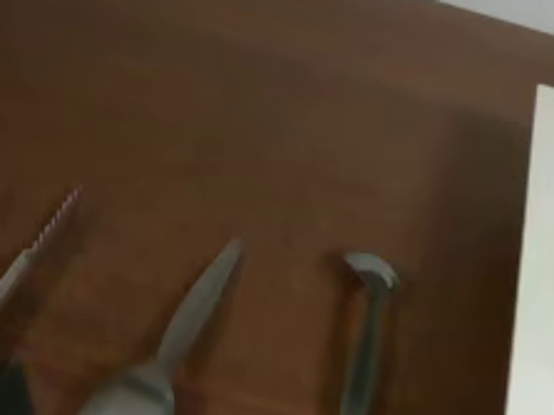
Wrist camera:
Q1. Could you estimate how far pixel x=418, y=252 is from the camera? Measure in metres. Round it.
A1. Around 0.38 metres.

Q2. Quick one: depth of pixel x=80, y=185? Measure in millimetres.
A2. Maybe 381 millimetres.

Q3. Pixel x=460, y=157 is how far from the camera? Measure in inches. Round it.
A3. Depth: 17 inches.

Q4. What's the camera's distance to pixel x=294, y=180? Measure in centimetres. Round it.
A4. 40 centimetres from the camera.

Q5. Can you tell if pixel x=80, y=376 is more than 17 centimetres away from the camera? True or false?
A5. True

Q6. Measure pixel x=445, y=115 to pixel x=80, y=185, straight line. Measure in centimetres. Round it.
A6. About 21 centimetres.

